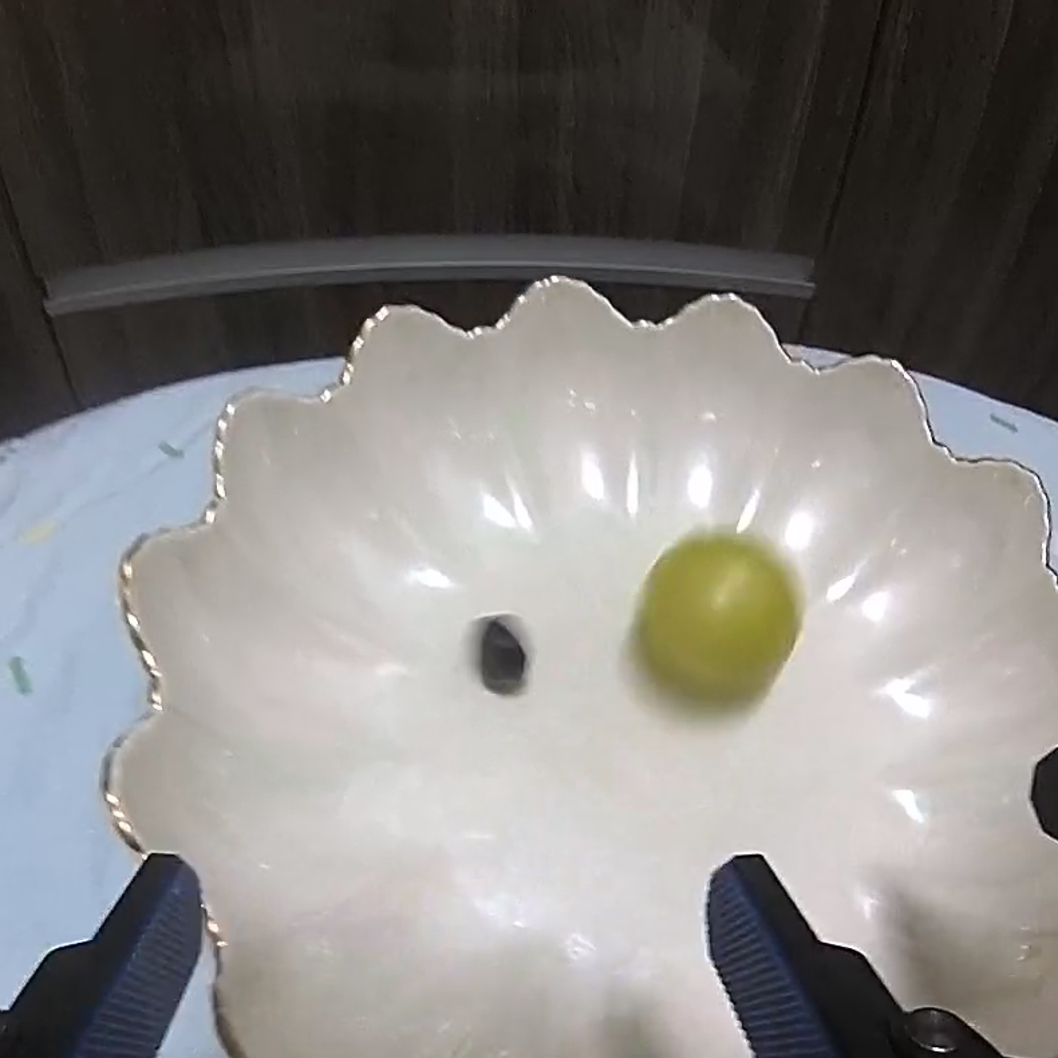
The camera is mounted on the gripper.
Operator: Hit the white scalloped bowl at (331, 492) sideways toward the farthest side edge of the frame. Which way is that, left or right?
Robot: right
Operator: Is the green round fruit at (715, 615)'s pixel x-coordinate less than half the image width?
Robot: no
